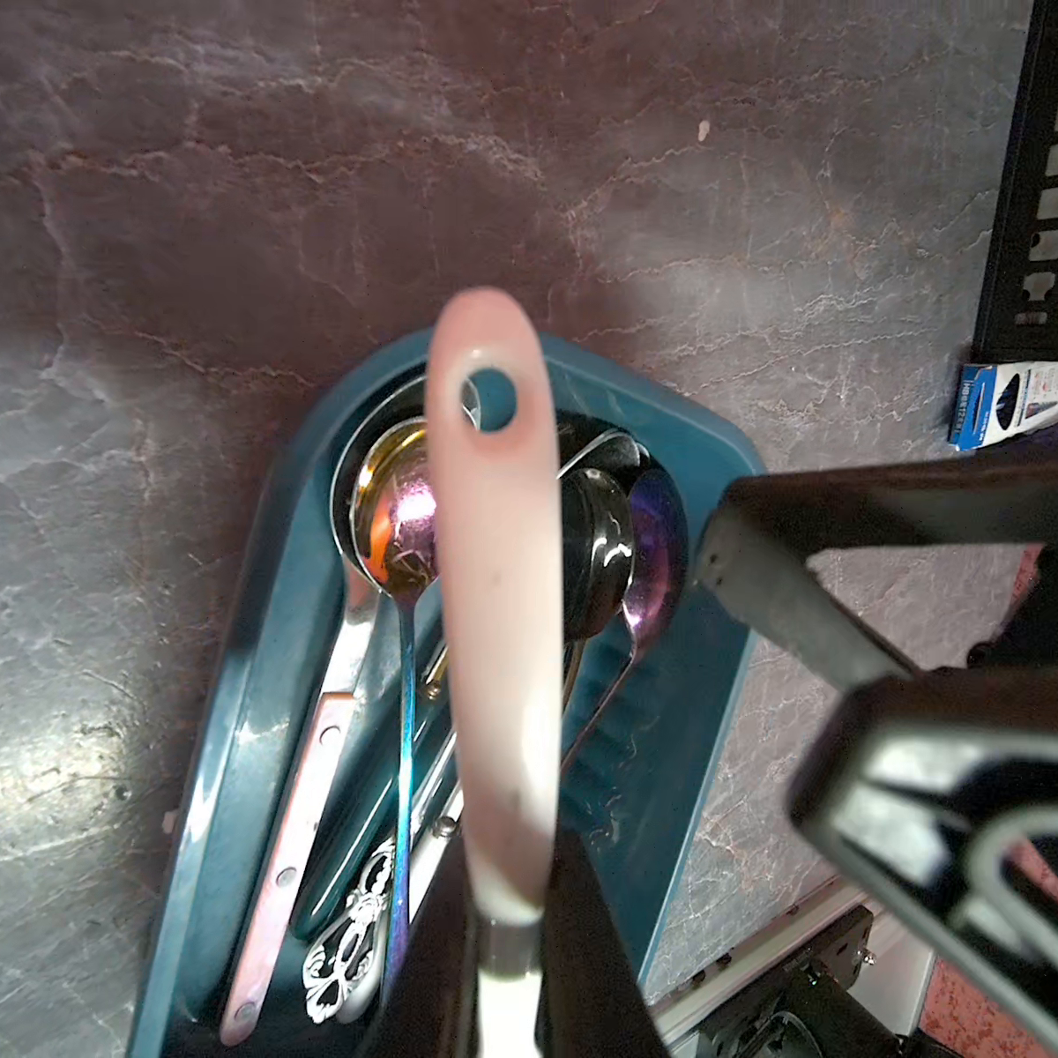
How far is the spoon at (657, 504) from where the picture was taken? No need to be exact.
about 8in
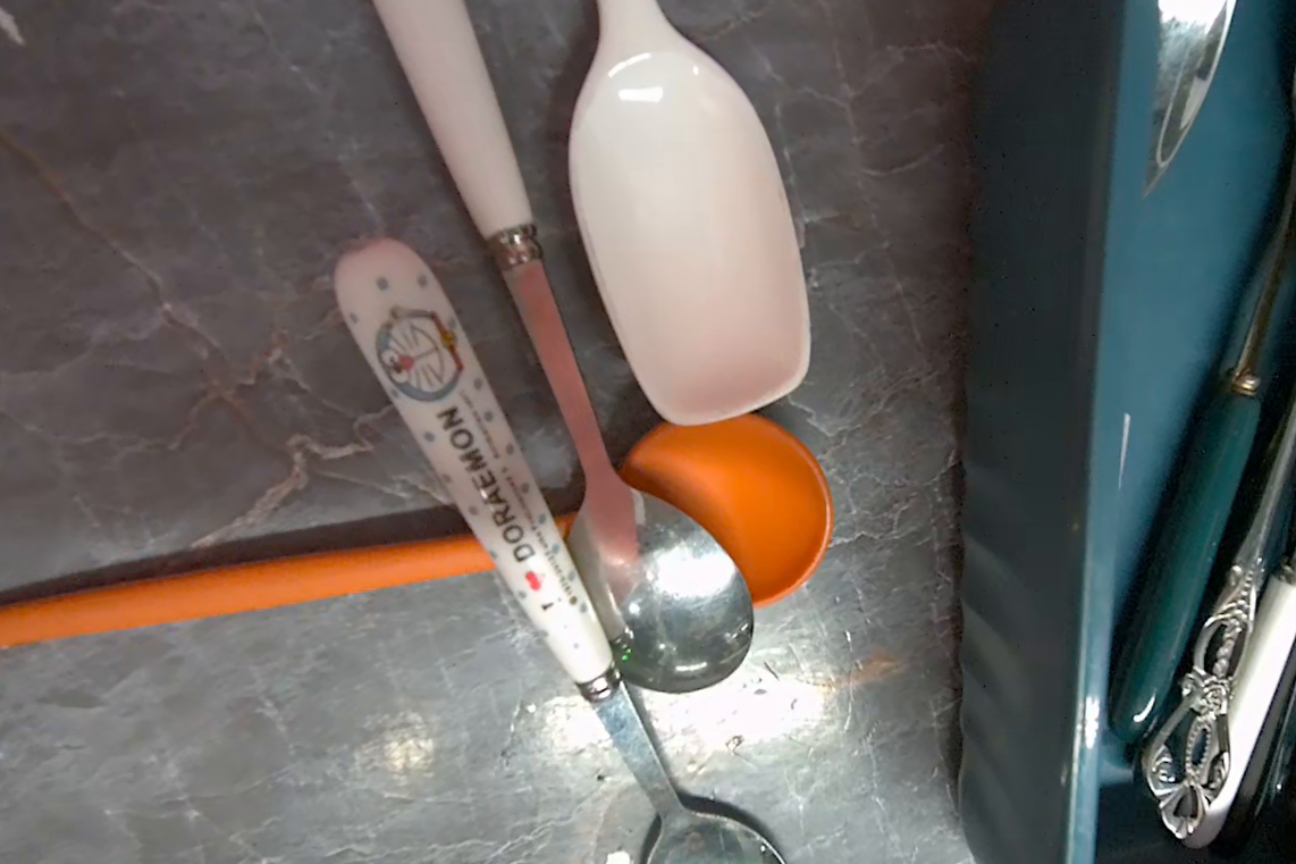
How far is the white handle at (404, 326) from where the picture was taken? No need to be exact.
about 5in
